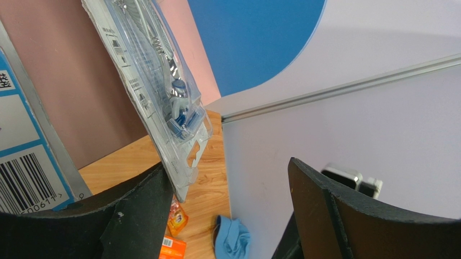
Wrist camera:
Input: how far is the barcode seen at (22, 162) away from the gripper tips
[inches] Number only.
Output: 4
